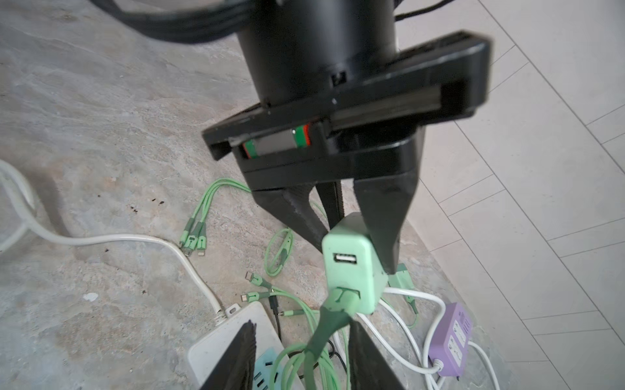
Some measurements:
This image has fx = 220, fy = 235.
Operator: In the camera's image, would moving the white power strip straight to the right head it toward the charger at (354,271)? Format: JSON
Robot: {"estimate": "yes"}
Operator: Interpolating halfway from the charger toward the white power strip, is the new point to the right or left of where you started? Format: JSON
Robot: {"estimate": "left"}
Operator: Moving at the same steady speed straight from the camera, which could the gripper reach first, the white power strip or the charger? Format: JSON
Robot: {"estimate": "the charger"}
